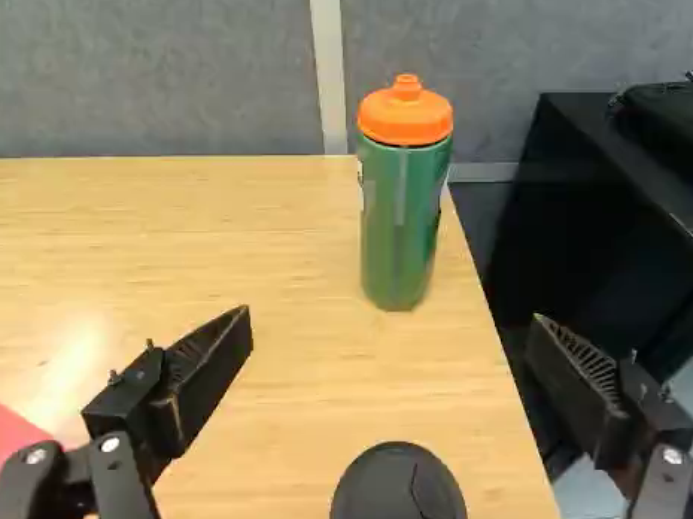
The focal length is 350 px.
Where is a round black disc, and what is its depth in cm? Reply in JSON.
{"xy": [401, 518], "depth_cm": 23.7}
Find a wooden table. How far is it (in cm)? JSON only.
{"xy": [242, 227], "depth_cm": 47.1}
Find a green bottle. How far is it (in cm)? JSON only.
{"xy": [404, 208], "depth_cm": 28.3}
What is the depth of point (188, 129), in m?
0.603
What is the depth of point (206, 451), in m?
0.267
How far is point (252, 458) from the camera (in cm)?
26.5
